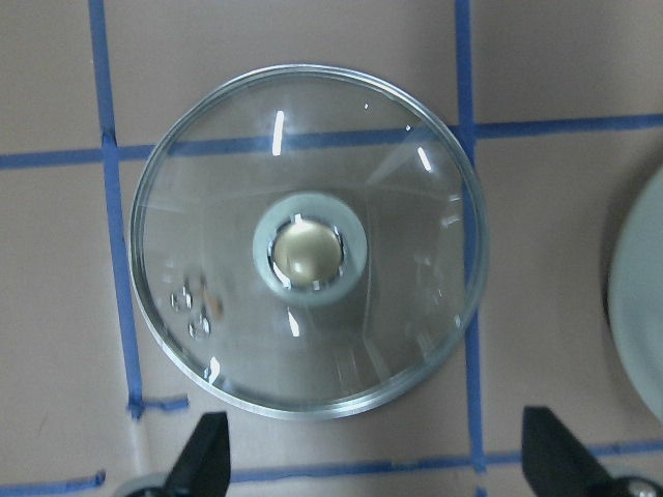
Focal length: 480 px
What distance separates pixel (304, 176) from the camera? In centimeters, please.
32.1cm, roughly.
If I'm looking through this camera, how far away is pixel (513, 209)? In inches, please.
Around 12.9in.
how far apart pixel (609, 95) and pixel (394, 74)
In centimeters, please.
14.5cm or so.
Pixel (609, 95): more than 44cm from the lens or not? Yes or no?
No.
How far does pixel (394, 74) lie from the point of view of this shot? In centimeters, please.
31.5cm, roughly.
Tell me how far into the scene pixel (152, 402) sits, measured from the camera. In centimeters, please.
33.7cm, roughly.
